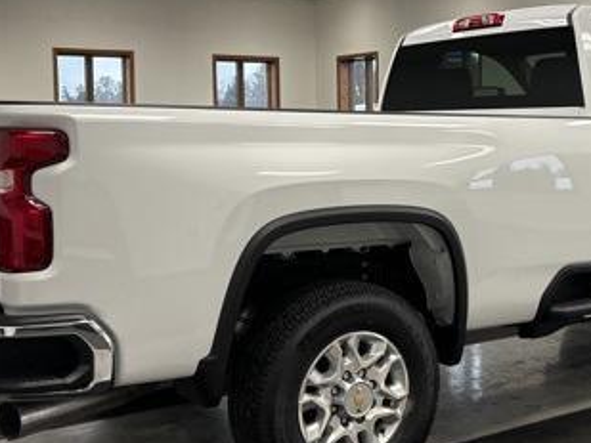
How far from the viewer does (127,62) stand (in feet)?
43.1

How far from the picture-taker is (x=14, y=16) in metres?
12.3

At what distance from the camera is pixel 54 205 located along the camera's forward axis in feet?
7.89

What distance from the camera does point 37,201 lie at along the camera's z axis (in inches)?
94.6

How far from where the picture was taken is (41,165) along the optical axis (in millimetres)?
2408

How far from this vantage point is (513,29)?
394cm

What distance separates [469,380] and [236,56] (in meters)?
10.2

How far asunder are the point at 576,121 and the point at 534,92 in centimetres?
46

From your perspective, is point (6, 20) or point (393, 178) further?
point (6, 20)

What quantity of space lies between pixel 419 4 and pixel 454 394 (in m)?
8.77

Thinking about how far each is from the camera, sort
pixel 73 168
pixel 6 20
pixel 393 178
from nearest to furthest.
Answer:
1. pixel 73 168
2. pixel 393 178
3. pixel 6 20

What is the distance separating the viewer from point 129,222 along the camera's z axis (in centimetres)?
249

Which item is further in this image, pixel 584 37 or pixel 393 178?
pixel 584 37

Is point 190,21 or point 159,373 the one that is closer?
point 159,373

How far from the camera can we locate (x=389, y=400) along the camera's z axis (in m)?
3.00

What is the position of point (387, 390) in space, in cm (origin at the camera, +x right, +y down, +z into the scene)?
(30, 56, 298)

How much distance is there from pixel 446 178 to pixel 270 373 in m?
0.88

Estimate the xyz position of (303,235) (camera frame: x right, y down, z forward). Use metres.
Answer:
(0.03, 0.04, 2.89)

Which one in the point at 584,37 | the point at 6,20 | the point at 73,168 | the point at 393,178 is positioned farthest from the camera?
the point at 6,20

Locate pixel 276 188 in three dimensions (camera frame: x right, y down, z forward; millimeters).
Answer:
(-54, -100, 2704)

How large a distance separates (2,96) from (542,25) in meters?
9.58

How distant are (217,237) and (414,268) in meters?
0.92

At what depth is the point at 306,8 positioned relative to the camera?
14.3 metres
